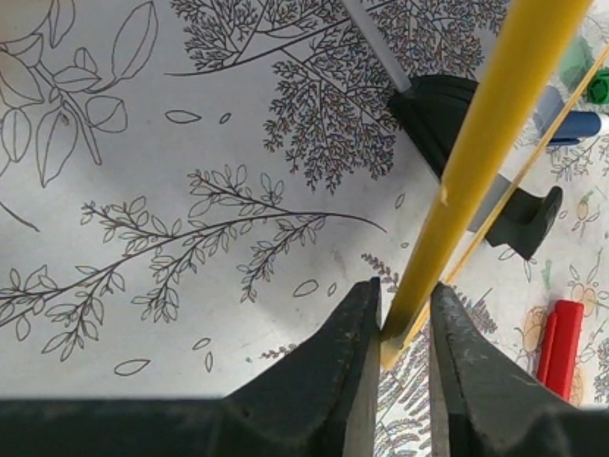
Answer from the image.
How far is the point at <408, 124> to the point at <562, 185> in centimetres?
9.3 cm.
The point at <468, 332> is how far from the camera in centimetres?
10.7 cm.
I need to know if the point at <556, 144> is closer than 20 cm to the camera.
No.
